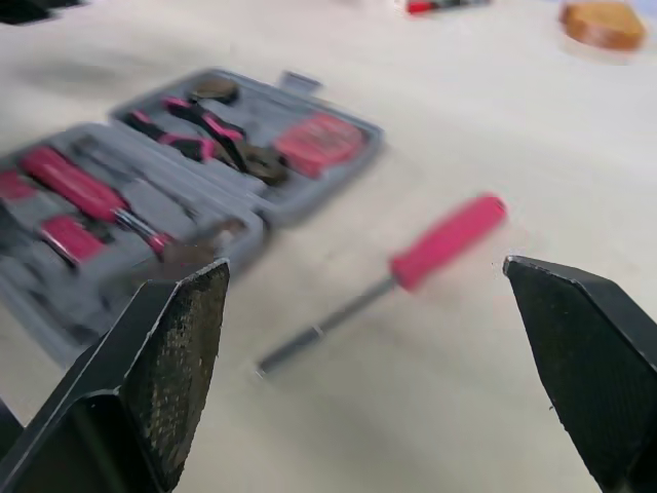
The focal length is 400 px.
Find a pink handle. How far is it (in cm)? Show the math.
Location: (473, 221)
Opposite edges: (436, 224), (459, 254)
Apparent size = √((459 − 436)² + (254 − 224)²) = 38 px
True size ≈ 2.3 cm
Distance = focal length × true size / apparent size = 400 × 2.3 / 38 = 24.2 cm
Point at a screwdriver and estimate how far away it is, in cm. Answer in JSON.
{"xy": [448, 238], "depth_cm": 22.7}
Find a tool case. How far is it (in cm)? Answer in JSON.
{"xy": [74, 267], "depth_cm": 21.1}
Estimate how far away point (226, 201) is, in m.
0.239
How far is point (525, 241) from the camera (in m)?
0.246
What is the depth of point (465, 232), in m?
0.232
